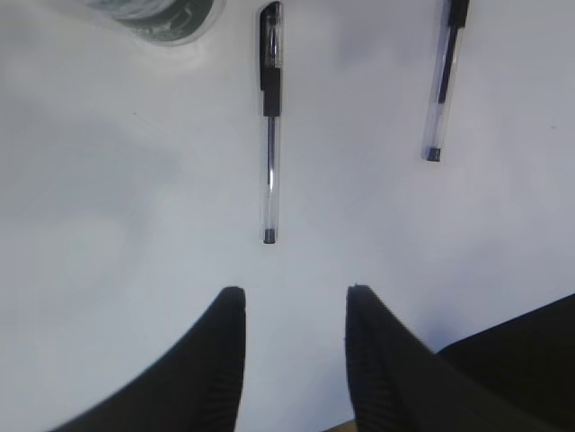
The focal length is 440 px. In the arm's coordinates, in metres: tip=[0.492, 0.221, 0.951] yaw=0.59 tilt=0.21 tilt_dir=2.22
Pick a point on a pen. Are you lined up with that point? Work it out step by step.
Pen: at (450, 62)
Spot straight below the gripper: (295, 206)
Gap right in the picture ~ 0.095 m
Gap up in the picture ~ 0.094 m
Picture right, in the arm's axes = (cos(yaw), sin(yaw)) = (cos(0.59), sin(0.59)) = (0.831, 0.556)
Picture up, in the arm's axes = (-sin(yaw), cos(yaw)) = (-0.556, 0.831)
Move = gap right * picture right + gap up * picture up = 0.095 * (0.831, 0.556) + 0.094 * (-0.556, 0.831) = (0.027, 0.131) m
Target = tip + move = (0.492, 0.221) + (0.027, 0.131) = (0.519, 0.352) m
Length of the move = sqrt(0.027**2 + 0.131**2) = 0.134 m
Lined up (within 0.02 m)? 0.134 >= 0.02, so no
